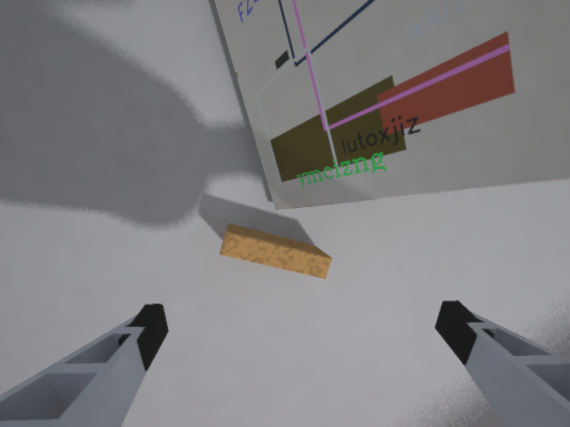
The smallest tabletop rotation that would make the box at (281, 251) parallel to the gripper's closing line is 17°.
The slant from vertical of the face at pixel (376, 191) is 28°.
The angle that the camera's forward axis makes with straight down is 12°.
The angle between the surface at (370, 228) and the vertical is 90°.
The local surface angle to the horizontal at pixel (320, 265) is 0°.
